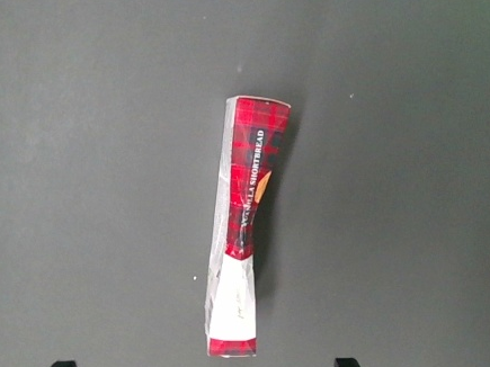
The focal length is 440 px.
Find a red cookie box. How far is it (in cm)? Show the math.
Position in the image: (243, 224)
Edges: (231, 356), (259, 97)
Span in the image = √((259 − 231)² + (356 − 97)²) = 261 px
Physical span ≈ 20.7 cm
Depth = focal length × physical span / span in the image = 440 × 20.7 / 261 = 34.9 cm
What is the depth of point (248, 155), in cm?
32.0
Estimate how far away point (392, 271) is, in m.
0.486
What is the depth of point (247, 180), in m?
0.322
